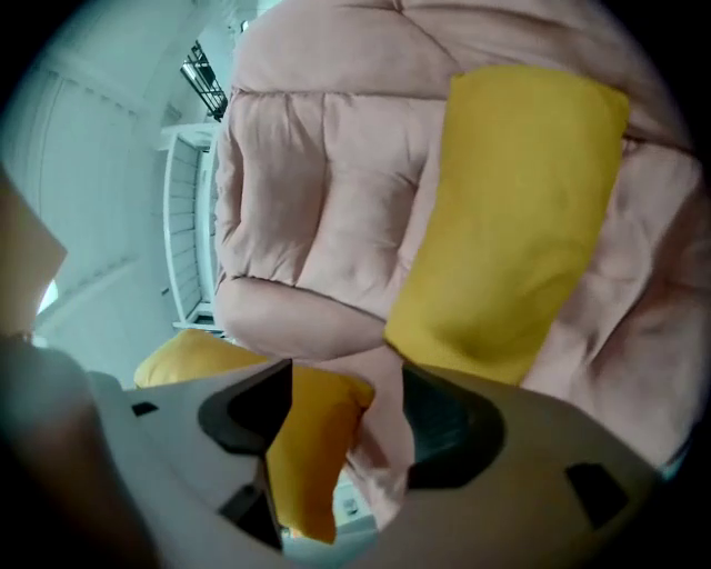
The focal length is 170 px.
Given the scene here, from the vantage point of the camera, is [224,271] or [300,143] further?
[224,271]

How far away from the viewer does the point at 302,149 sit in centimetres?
21.3

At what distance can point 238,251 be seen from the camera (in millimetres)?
278

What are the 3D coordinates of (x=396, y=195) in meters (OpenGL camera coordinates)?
(0.072, 0.136, -0.231)

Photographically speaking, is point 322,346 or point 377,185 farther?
point 322,346

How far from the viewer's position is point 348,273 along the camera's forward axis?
0.29 metres

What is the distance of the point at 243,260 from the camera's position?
0.29 metres

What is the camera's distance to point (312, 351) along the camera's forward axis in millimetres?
292

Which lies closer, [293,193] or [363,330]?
[293,193]

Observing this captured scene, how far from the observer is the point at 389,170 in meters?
0.21

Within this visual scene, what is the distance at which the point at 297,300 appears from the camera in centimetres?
30.9

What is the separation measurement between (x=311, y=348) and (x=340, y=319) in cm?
7.5

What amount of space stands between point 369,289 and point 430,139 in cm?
24.0

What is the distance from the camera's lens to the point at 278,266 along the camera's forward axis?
29.9 cm

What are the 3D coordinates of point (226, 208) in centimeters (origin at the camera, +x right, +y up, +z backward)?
(-21.6, 13.6, -24.5)

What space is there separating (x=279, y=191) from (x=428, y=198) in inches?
9.00

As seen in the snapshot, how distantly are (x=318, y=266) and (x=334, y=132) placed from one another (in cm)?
21.9
